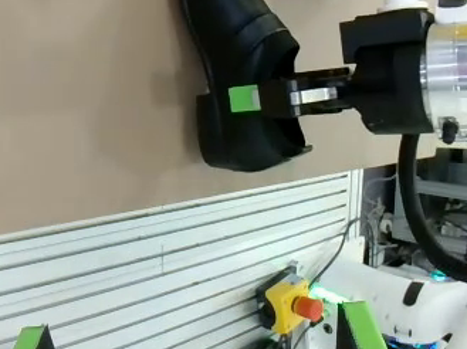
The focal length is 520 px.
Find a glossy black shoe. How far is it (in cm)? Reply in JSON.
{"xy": [246, 47], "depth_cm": 45.1}
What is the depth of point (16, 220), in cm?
41.4
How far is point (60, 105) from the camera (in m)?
0.427
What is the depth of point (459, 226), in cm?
252.4
